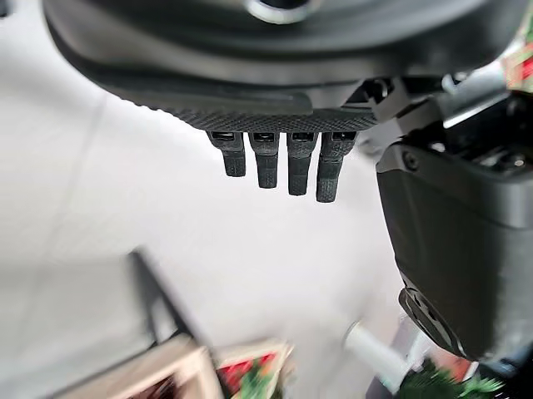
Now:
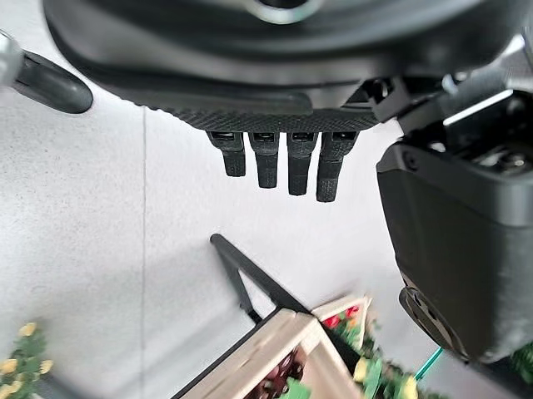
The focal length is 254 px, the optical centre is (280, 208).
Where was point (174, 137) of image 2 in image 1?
[121, 145]
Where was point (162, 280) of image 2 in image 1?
[62, 284]
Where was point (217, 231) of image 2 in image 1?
[142, 246]
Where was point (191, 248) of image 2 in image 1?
[107, 258]
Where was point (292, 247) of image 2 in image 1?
[220, 279]
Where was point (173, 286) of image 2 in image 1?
[73, 293]
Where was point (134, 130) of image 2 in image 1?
[80, 128]
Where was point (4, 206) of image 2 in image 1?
out of view
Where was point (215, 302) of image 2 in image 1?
[118, 320]
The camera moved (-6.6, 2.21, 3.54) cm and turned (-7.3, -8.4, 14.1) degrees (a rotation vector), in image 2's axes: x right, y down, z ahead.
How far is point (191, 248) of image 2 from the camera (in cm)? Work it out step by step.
Match in image 1: (107, 258)
Lens distortion: small
Without the rotation = (107, 258) rotated by (7.3, 8.4, -14.1) degrees = (171, 255)
Disparity in x = 171 - 191 = -20 px
Pixels from centre = 171 - 280 = -109 px
Depth = (focal length × move right - pixels from centre × move ahead) / disparity = (254 × (-6.6) - (-109) × 3.54) / (-20) = (-1676.4 - (-385.86)) / (-20) = -1290.54 / (-20) = 64.5 cm
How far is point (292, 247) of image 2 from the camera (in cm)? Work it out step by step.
Match in image 1: (220, 279)
Lens distortion: small
Without the rotation = (220, 279) rotated by (7.3, 8.4, -14.1) degrees = (273, 252)
Disparity in x = 273 - 292 = -19 px
Pixels from centre = 273 - 280 = -7 px
Depth = (focal length × move right - pixels from centre × move ahead) / disparity = (254 × (-6.6) - (-7) × 3.54) / (-19) = (-1676.4 - (-24.78)) / (-19) = -1651.62 / (-19) = 86.9 cm
